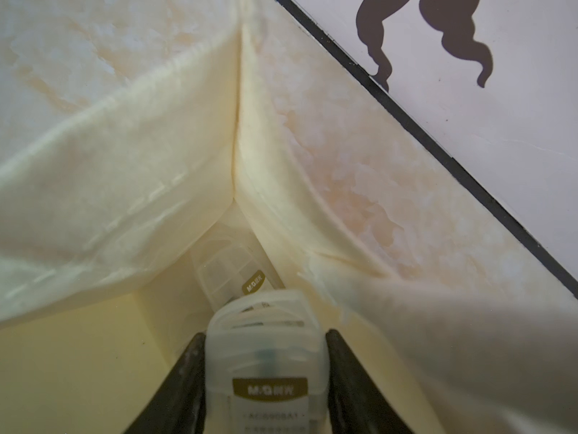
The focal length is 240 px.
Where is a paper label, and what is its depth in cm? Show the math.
Position in the image: (270, 401)
Endpoints: (232, 405), (308, 405)
Apparent span = 308 - 232 = 76 px
Physical span ≈ 2.2 cm
Depth = focal length * physical span / apparent span = 240 * 2.2 / 76 = 6.9 cm
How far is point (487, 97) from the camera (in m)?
0.23
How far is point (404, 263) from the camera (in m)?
0.22
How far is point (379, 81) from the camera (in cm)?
27.6
